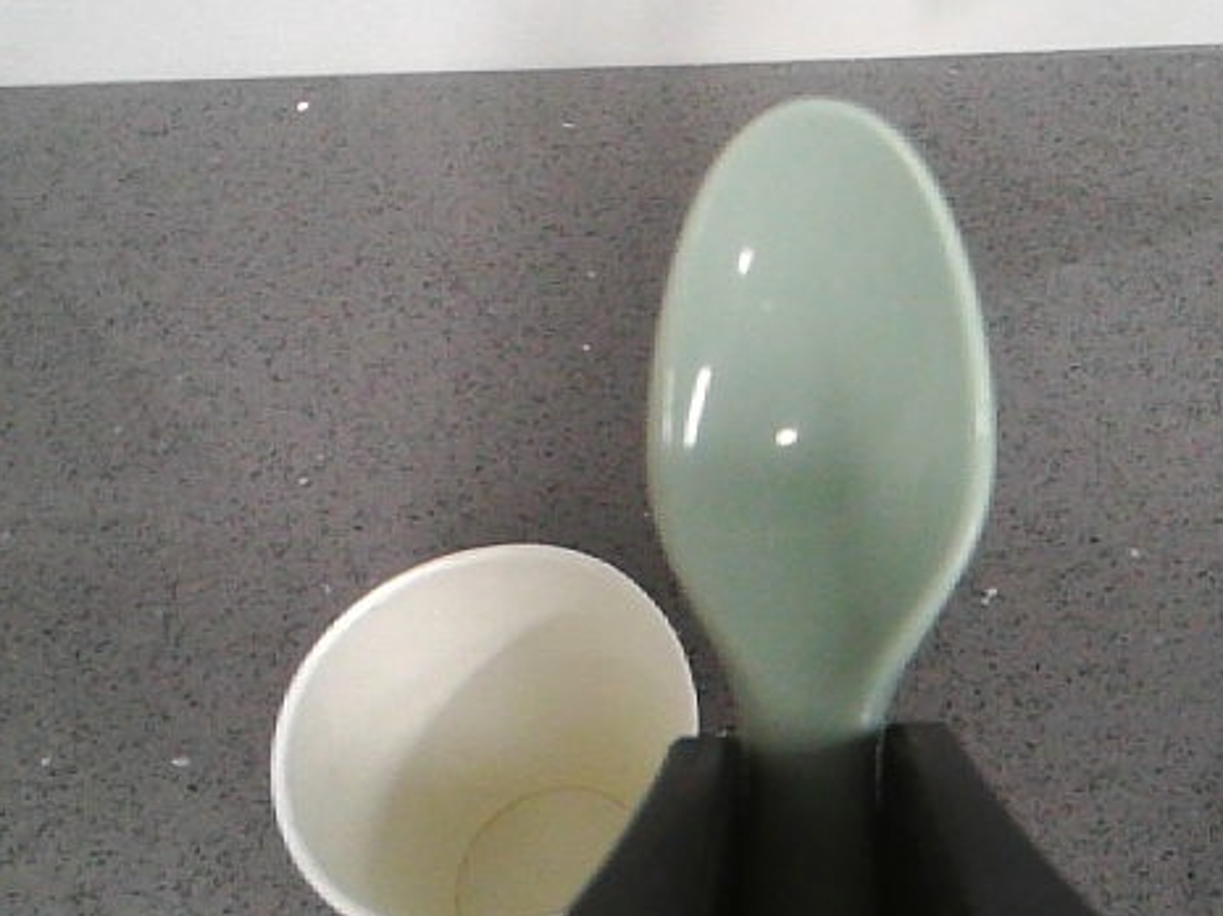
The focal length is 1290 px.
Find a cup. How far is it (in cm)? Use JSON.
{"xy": [474, 733], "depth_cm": 33.3}
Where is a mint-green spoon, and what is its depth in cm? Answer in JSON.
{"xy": [819, 448], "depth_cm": 12.5}
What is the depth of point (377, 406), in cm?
46.7
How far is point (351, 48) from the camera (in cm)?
54.5
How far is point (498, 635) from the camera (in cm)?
30.9
